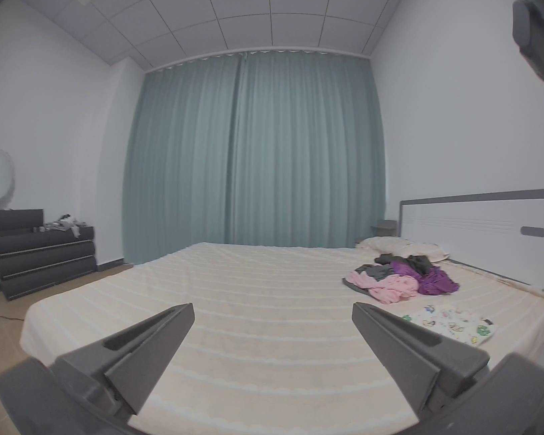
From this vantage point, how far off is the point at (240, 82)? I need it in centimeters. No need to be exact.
181cm

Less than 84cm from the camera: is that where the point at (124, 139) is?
No

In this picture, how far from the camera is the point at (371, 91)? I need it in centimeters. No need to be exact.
175cm

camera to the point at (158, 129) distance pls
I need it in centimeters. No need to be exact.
185cm

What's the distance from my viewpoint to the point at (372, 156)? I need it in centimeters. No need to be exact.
179cm

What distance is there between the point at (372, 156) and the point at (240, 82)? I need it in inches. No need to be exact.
72in

